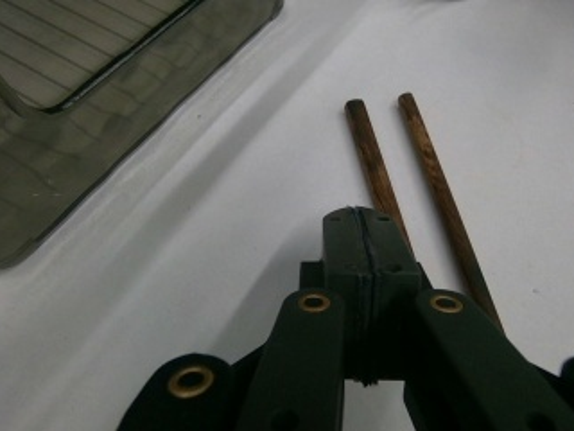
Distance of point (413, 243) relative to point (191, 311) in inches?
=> 2.8 inches
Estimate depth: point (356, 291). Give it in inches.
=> 2.9 inches
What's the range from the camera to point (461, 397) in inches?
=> 2.0 inches
